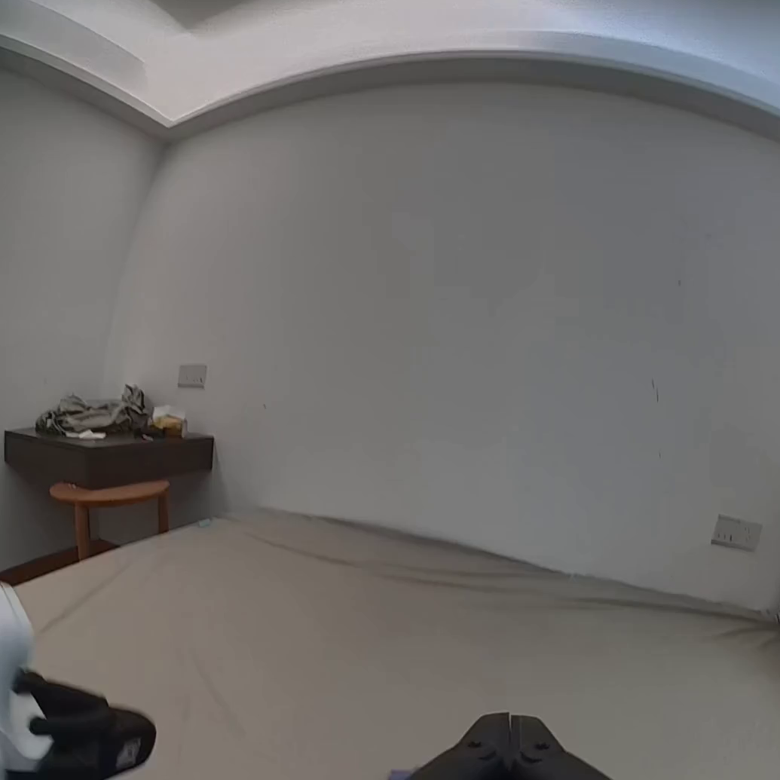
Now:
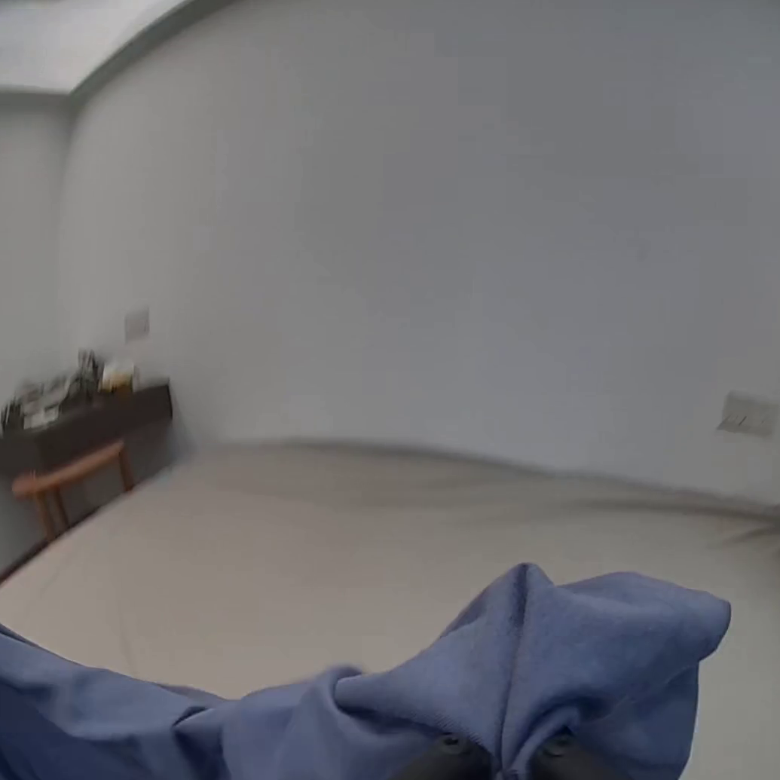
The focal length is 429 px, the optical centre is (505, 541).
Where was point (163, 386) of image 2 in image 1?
[208, 441]
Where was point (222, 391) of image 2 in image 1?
[266, 458]
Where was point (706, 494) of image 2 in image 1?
[696, 600]
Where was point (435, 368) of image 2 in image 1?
[473, 472]
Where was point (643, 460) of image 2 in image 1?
[644, 568]
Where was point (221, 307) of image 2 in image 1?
[280, 381]
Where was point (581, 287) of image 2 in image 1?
[605, 417]
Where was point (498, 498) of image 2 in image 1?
[524, 591]
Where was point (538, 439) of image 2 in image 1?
[555, 545]
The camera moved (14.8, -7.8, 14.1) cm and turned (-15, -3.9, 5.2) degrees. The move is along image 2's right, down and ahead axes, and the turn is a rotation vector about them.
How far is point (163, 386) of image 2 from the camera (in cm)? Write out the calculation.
Same point in image 1: (208, 441)
Lens distortion: too large to triangulate
Depth by eye ≈ 123.2 cm
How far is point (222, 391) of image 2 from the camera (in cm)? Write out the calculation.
Same point in image 1: (266, 458)
Lens distortion: too large to triangulate
Depth by eye ≈ 125.1 cm
